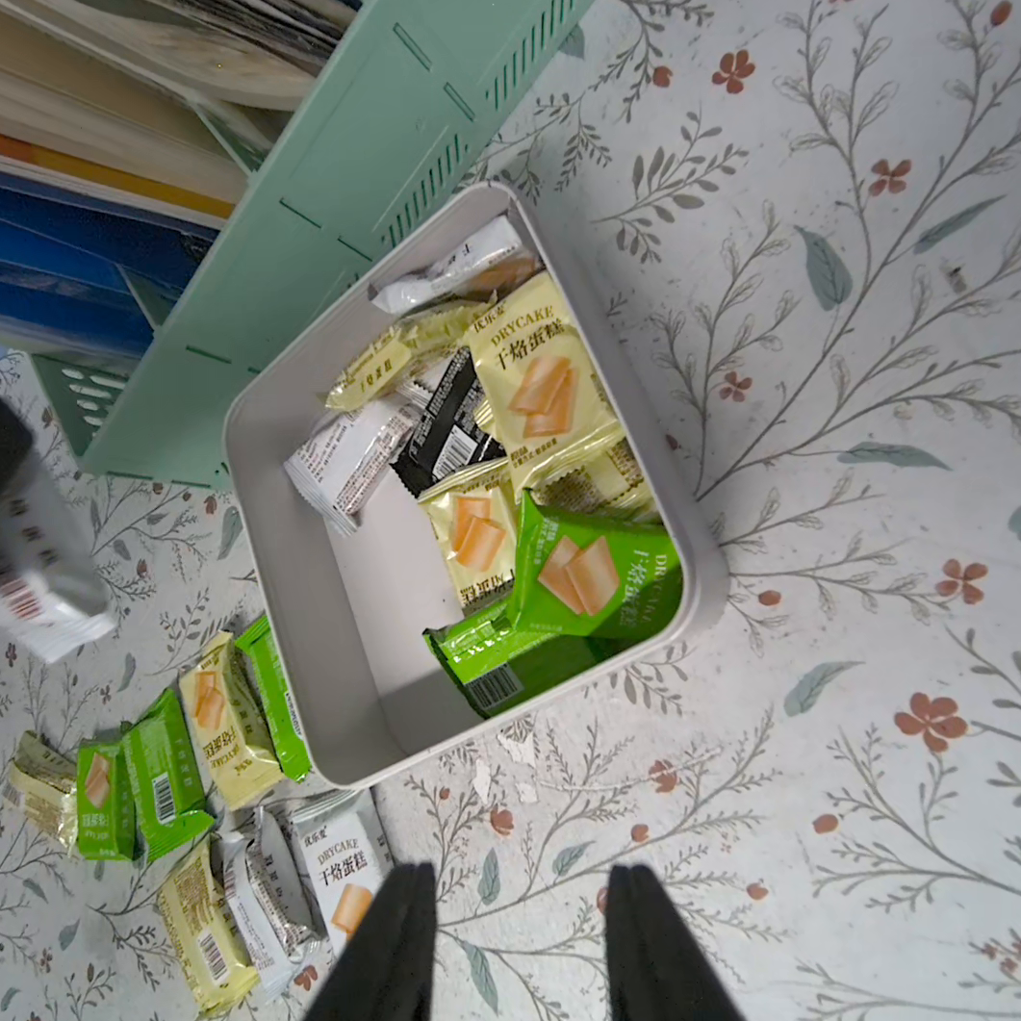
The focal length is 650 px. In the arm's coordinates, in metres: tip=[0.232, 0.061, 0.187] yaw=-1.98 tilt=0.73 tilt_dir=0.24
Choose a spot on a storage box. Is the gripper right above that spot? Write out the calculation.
Storage box: pixel (358, 591)
Spot straight below the gripper: (749, 713)
Error right in the image ≈ -0.199 m
Error up in the image ≈ 0.044 m
Image right, in the arm's axes = (cos(yaw), sin(yaw)) = (cos(-1.98), sin(-1.98)) = (-0.398, -0.917)
Image up, in the arm's axes = (-sin(yaw), cos(yaw)) = (0.917, -0.398)
Move = error right × image right + error up × image up = -0.199 × (-0.398, -0.917) + 0.044 × (0.917, -0.398) = (0.120, 0.165) m
Goal = tip + move = (0.232, 0.061) + (0.120, 0.165) = (0.352, 0.226) m
Length of the move = √(0.120² + 0.165²) = 0.204 m
Lined up (within 0.02 m)? 0.204 ≥ 0.02, so no
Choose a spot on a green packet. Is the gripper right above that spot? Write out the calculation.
Green packet: pixel (160, 751)
Spot straight below the gripper: (749, 713)
Error right in the image ≈ -0.346 m
Error up in the image ≈ -0.049 m
Image right, in the arm's axes = (cos(yaw), sin(yaw)) = (cos(-1.98), sin(-1.98)) = (-0.398, -0.917)
Image up, in the arm's axes = (-sin(yaw), cos(yaw)) = (0.917, -0.398)
Move = error right × image right + error up × image up = -0.346 × (-0.398, -0.917) + (-0.049) × (0.917, -0.398) = (0.093, 0.337) m
Goal = tip + move = (0.232, 0.061) + (0.093, 0.337) = (0.325, 0.398) m
Length of the move = √(0.093² + 0.337²) = 0.350 m
Lined up (within 0.02 m)? 0.350 ≥ 0.02, so no
